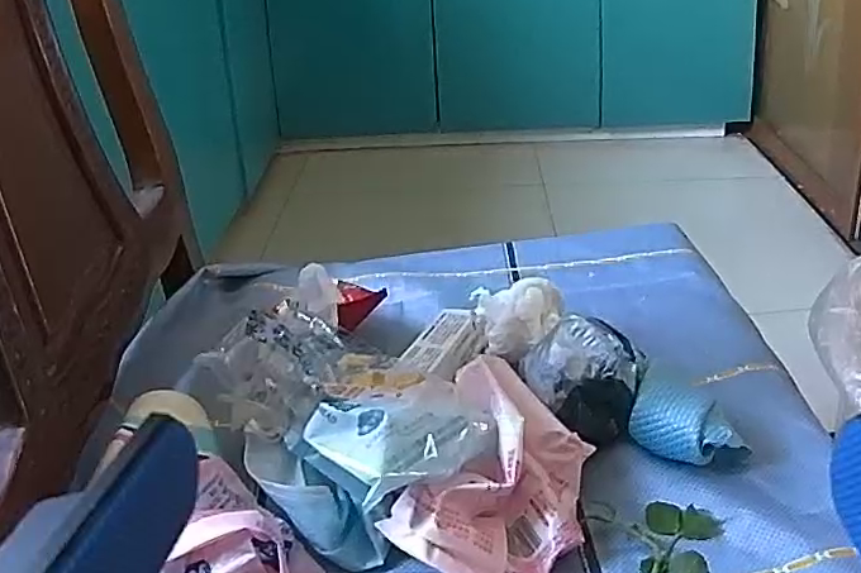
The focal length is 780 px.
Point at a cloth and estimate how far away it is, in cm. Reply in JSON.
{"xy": [679, 419], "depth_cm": 38.2}
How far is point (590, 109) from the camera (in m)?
2.061
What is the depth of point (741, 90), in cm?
206.7
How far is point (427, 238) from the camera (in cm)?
161.3
